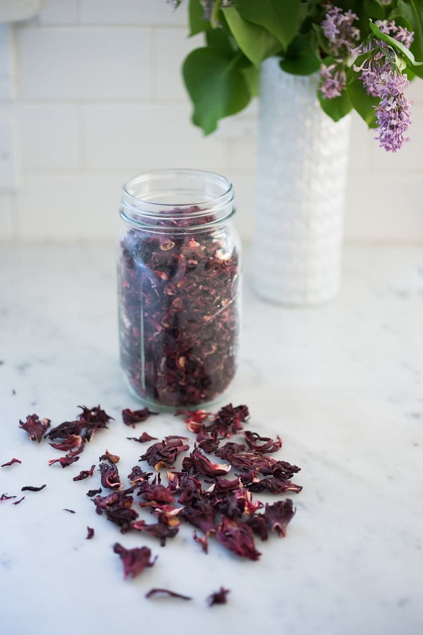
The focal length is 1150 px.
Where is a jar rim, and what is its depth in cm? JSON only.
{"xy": [176, 195], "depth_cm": 92.0}
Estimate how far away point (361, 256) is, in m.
1.13
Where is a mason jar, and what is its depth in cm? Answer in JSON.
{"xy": [179, 287], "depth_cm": 81.6}
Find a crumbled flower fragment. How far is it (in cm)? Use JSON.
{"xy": [165, 452], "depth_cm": 79.9}
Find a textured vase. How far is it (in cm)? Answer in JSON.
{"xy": [299, 191], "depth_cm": 96.6}
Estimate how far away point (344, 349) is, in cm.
94.9
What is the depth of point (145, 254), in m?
0.82
